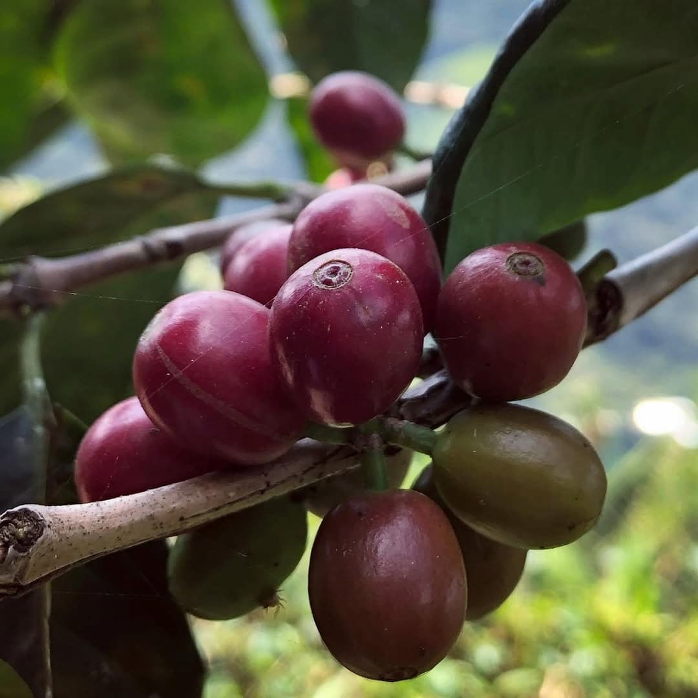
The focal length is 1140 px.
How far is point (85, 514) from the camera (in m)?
0.090
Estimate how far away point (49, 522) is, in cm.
8.7
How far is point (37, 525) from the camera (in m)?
0.085
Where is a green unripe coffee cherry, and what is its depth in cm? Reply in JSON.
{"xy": [518, 476], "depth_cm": 9.5}
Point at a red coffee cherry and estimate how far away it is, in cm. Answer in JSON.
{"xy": [387, 585], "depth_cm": 9.2}
